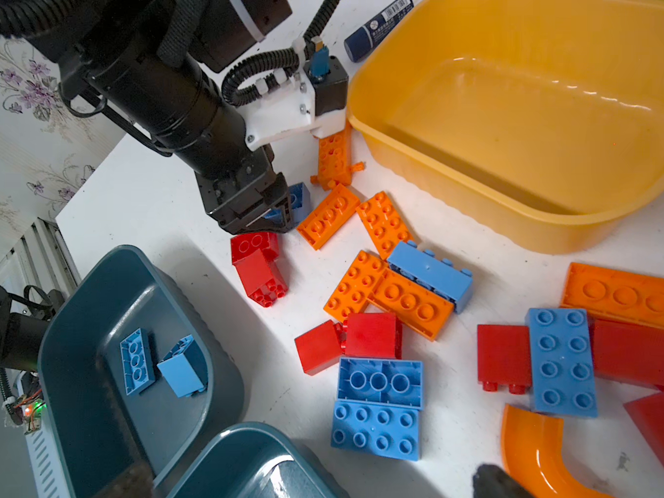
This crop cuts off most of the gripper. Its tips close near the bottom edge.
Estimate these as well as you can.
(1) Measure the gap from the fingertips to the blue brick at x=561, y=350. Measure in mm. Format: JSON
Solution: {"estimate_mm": 200}
